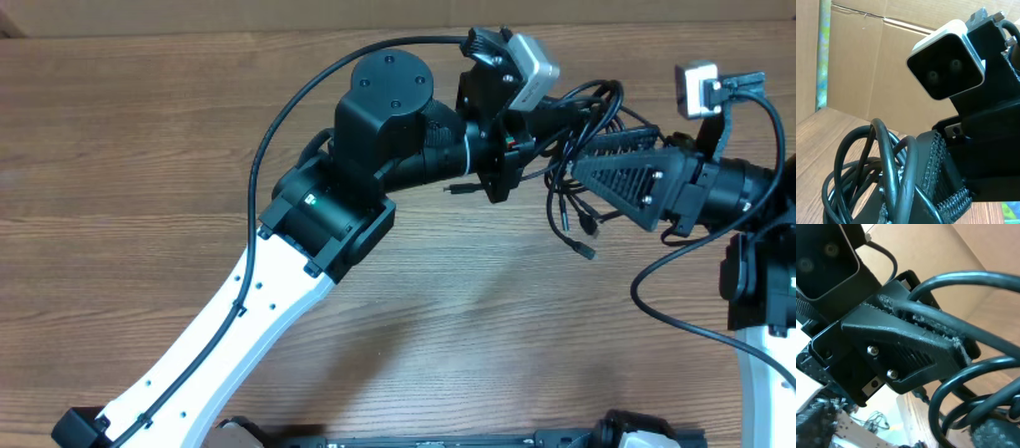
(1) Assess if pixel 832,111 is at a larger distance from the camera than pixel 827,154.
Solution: Yep
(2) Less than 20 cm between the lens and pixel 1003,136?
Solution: Yep
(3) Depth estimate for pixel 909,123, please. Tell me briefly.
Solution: The estimated depth of pixel 909,123 from the camera is 86.3 cm.
